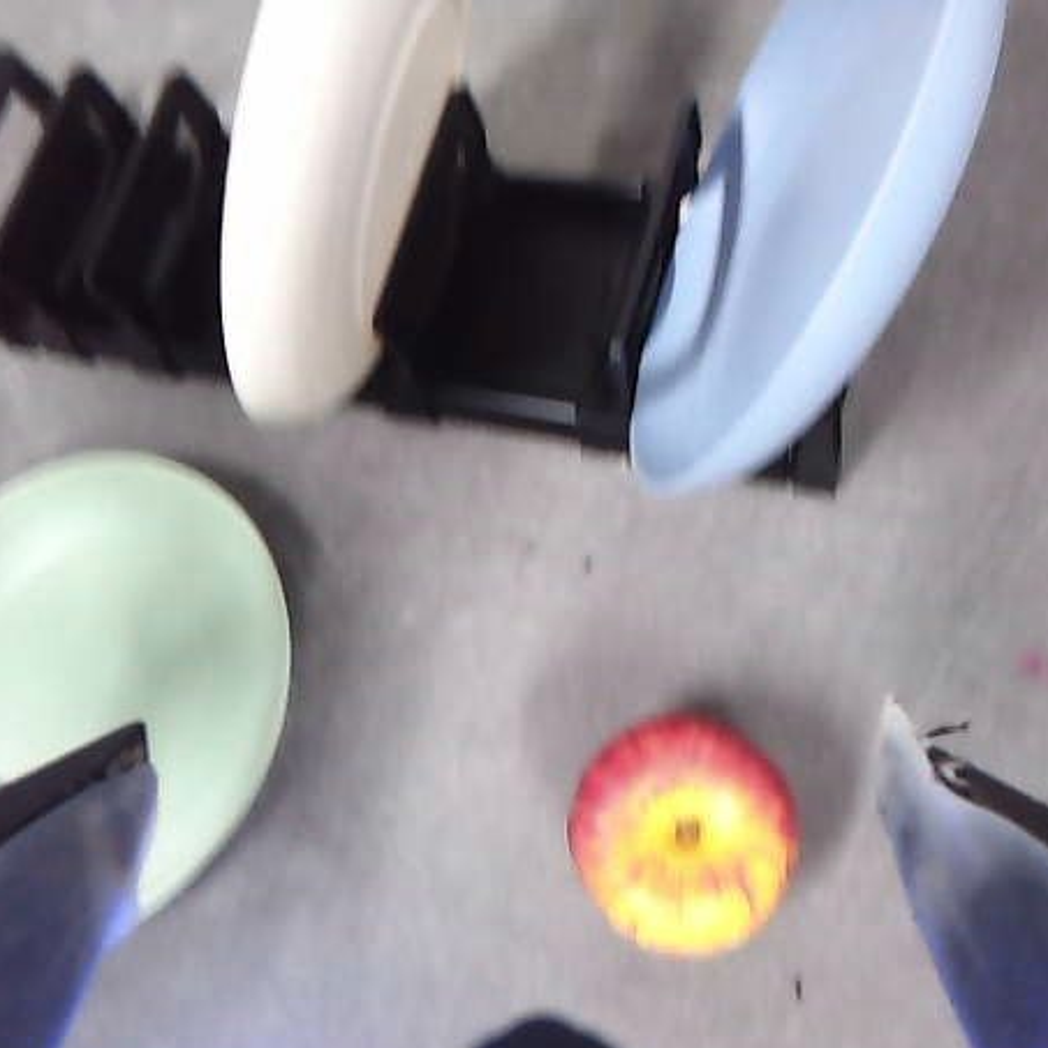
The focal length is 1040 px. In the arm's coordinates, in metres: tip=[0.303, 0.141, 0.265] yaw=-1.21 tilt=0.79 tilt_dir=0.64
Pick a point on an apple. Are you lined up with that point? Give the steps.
Apple: at (685, 834)
Going straight down, the gripper lands at: (687, 873)
Error right in the image ≈ 0.000 m
Error up in the image ≈ 0.011 m
Image right, in the arm's axes = (cos(yaw), sin(yaw)) = (cos(-1.21), sin(-1.21)) = (0.353, -0.936)
Image up, in the arm's axes = (-sin(yaw), cos(yaw)) = (0.936, 0.353)
Move = error right · image right + error up · image up = 0.000 · (0.353, -0.936) + 0.011 · (0.936, 0.353) = (0.010, 0.004) m
Target = tip + move = (0.303, 0.141) + (0.010, 0.004) = (0.313, 0.145) m
Distance to move = √(0.010² + 0.004²) = 0.011 m
Lined up (within 0.02 m)? 0.011 < 0.02, so yes
